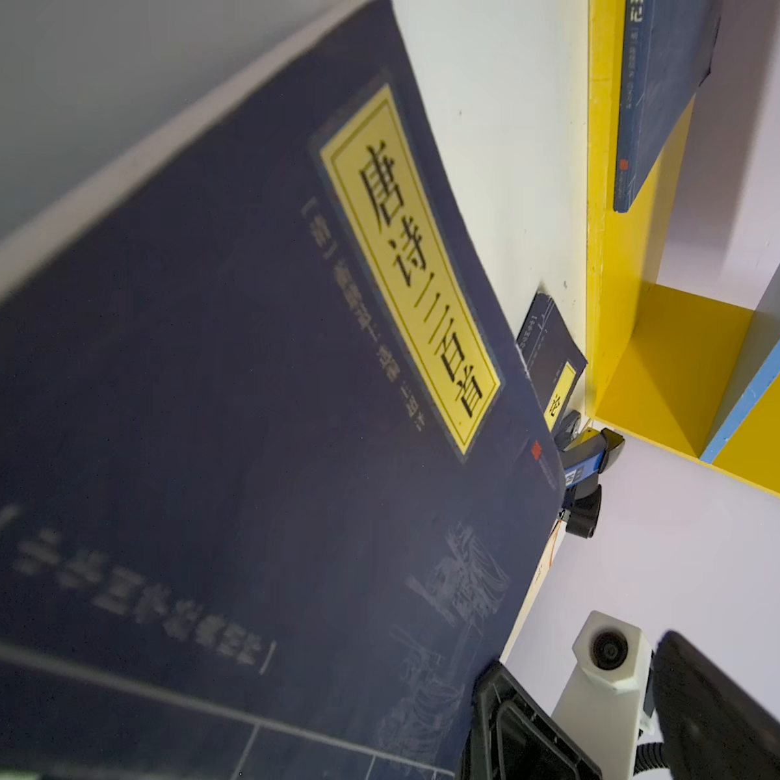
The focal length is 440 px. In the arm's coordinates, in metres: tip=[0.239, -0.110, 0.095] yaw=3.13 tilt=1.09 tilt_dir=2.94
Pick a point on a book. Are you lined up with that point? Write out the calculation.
Book: at (670, 28)
Going straight down, the gripper lands at: (340, 584)
Error right in the picture ~ 0.266 m
Error up in the picture ~ 0.107 m
Picture right, in the arm's axes = (cos(yaw), sin(yaw)) = (cos(3.13), sin(3.13)) = (-1.000, 0.012)
Picture up, in the arm's axes = (-sin(yaw), cos(yaw)) = (-0.012, -1.000)
Move = error right * picture right + error up * picture up = 0.266 * (-1.000, 0.012) + 0.107 * (-0.012, -1.000) = (-0.267, -0.104) m
Target = tip + move = (0.239, -0.110) + (-0.267, -0.104) = (-0.028, -0.214) m
Distance to move = sqrt((-0.267)**2 + (-0.104)**2) = 0.287 m
Lined up (within 0.02 m)? 0.287 >= 0.02, so no
